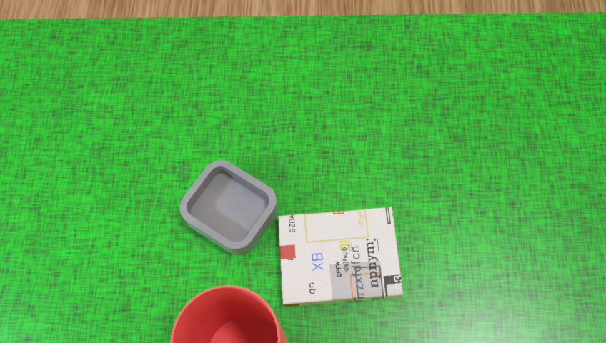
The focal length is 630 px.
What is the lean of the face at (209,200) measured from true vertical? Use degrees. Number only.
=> 90
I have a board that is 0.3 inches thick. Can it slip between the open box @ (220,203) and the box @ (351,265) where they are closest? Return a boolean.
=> False
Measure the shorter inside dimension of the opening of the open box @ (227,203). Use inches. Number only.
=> 2.4
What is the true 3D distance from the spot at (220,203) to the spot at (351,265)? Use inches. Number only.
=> 5.9
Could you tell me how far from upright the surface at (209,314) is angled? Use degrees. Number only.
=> 1
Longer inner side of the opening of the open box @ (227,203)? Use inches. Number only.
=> 2.8
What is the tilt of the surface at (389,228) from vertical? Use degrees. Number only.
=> 89
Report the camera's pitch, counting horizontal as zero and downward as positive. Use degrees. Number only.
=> 68
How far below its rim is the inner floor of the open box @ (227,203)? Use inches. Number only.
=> 0.7
